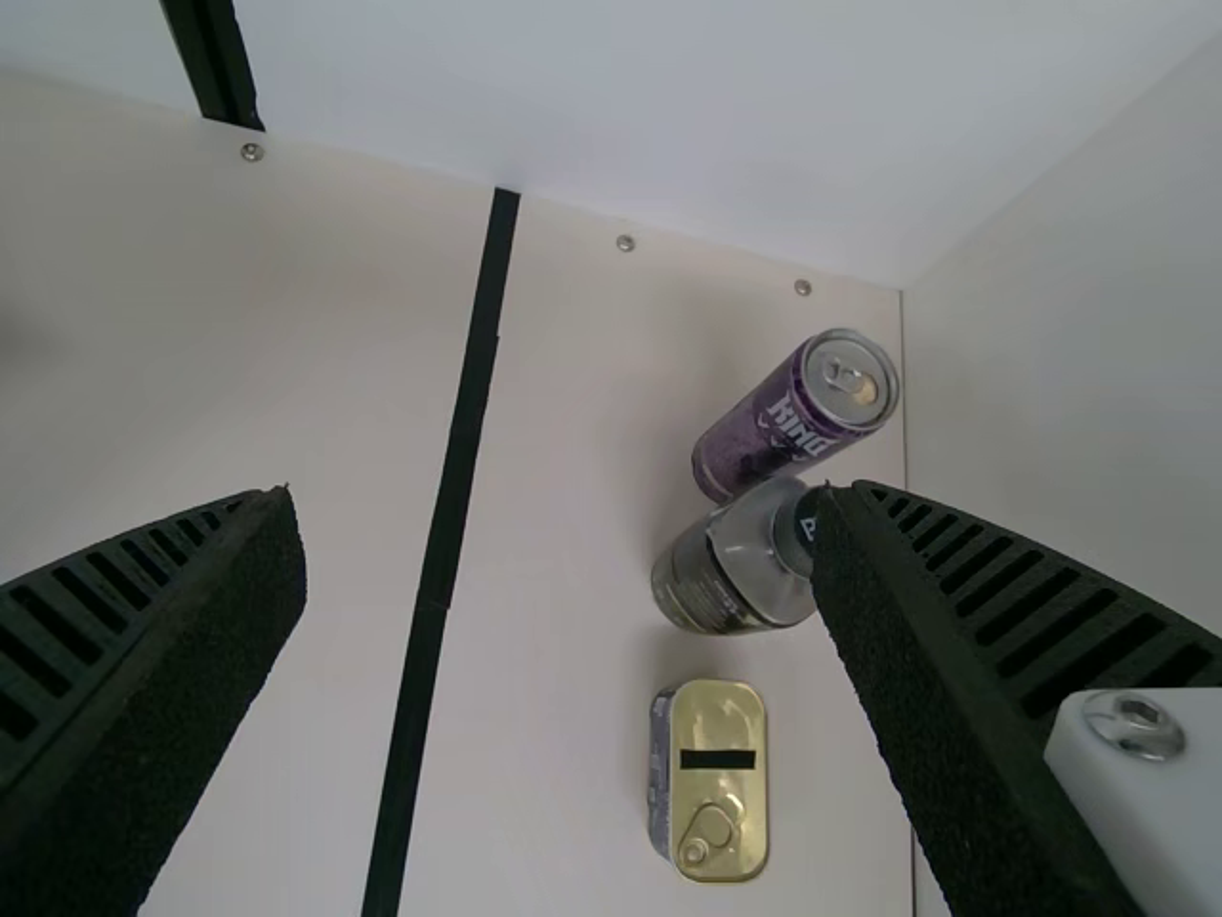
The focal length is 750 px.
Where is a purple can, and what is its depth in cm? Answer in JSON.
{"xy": [833, 392], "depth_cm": 36.3}
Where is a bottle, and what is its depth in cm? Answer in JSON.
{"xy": [732, 574], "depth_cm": 35.6}
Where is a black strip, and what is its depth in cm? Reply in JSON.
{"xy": [205, 29], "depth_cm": 42.7}
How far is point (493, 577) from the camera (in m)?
0.445
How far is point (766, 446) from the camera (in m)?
0.407
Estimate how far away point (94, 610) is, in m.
0.082
